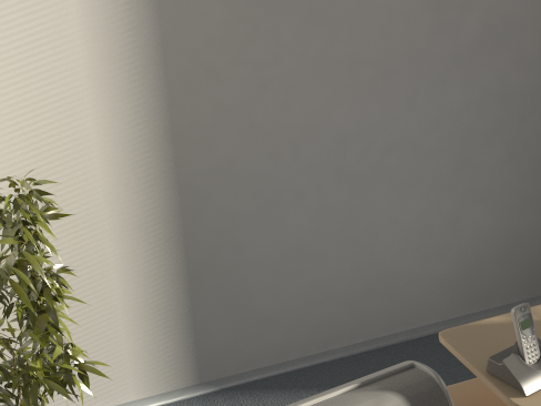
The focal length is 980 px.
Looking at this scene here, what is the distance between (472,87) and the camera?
11.8 ft

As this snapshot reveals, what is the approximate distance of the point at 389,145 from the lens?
357 centimetres

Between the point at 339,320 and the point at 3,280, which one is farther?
the point at 339,320

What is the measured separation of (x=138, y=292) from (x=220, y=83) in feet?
2.54

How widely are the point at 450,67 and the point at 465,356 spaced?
166 cm

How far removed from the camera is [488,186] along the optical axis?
3.79 meters

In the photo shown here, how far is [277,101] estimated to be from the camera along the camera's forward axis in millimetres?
3352

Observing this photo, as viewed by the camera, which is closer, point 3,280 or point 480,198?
point 3,280

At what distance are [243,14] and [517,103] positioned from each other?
3.78ft

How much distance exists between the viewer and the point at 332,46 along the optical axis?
335cm

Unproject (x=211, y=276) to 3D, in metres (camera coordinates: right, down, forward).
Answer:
(-0.21, 0.26, 3.50)

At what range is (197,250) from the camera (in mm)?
3442

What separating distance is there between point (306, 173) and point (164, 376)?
90 cm

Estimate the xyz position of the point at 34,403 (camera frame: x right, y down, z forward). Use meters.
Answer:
(-0.65, 0.56, 2.73)

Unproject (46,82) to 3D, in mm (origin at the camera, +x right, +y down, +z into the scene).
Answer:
(-683, -364, 3058)

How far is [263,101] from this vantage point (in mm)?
3335

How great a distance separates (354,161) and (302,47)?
47cm

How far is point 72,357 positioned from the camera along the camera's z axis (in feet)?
9.42

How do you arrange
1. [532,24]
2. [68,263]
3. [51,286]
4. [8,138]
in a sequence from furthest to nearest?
[532,24]
[68,263]
[8,138]
[51,286]

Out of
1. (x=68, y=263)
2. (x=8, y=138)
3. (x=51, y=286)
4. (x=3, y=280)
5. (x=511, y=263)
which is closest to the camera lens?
(x=3, y=280)

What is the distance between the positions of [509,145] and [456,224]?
0.36 metres

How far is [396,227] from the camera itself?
12.2ft
